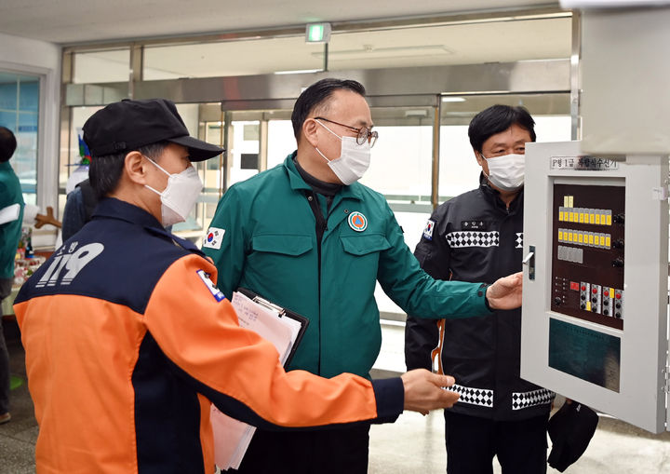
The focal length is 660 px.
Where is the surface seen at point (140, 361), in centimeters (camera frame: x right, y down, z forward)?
(-35, 23, 120)

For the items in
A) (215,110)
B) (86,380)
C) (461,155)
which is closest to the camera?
(86,380)

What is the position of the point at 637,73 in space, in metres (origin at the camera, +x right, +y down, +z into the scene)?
(0.41, -0.22, 0.90)

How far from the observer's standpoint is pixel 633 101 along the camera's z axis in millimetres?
899

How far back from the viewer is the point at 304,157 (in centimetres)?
208

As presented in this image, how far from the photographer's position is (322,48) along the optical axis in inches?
233

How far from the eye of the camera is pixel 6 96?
23.5 feet

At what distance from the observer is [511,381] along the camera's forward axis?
2.19 metres

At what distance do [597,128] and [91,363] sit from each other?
3.03 feet

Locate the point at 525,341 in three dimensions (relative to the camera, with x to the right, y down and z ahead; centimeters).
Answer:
(54, 30, 189)

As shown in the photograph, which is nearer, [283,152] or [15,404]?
[15,404]

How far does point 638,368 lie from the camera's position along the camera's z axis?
1.48 meters

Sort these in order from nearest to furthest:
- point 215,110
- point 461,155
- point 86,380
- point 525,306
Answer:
point 86,380, point 525,306, point 461,155, point 215,110

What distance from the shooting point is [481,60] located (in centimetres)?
525

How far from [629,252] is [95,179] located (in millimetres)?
1182

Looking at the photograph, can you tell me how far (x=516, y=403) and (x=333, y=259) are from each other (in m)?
0.81

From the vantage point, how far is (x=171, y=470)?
1.24 metres

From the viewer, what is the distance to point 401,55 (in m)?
5.57

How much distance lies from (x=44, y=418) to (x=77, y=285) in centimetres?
27

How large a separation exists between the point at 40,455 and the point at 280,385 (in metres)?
0.49

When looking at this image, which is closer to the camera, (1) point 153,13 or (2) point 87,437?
(2) point 87,437

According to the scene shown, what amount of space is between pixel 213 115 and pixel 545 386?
5.17 m

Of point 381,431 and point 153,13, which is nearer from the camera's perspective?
point 381,431
